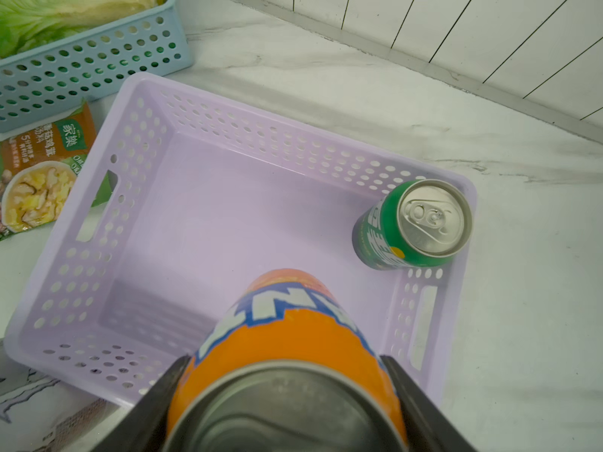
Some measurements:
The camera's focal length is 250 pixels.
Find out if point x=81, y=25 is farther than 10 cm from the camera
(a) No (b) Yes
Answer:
b
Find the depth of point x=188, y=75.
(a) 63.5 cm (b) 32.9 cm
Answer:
b
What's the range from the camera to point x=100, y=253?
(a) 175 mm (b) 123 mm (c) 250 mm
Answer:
c
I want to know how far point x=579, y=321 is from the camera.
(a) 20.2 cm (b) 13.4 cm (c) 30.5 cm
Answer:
c
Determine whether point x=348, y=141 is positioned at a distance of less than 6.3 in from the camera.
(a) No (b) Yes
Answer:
a
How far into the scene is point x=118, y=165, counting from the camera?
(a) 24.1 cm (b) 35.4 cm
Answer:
a
